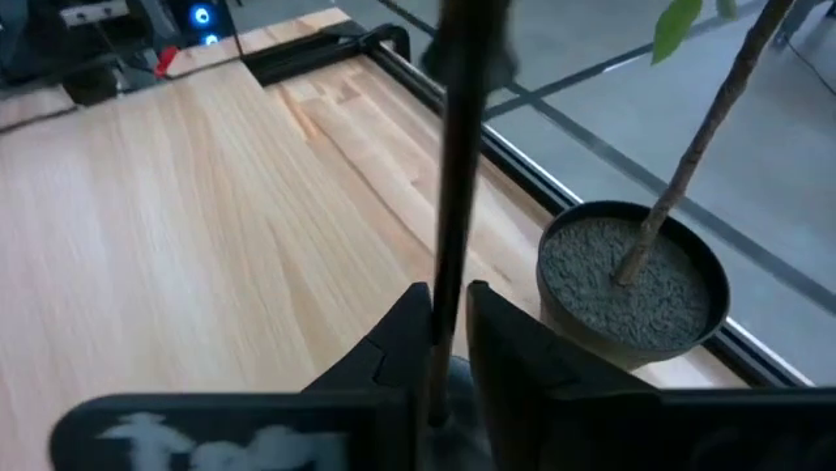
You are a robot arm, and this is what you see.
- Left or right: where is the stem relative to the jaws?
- Relative to the gripper, the stem is on the right.
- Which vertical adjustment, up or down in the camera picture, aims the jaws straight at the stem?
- To aim directly at the stem, the end effector must shift, in its own camera frame, up.
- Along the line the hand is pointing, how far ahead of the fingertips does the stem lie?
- Only counting the approach direction, the stem is forward of the fingertip plane by 9.4 cm.
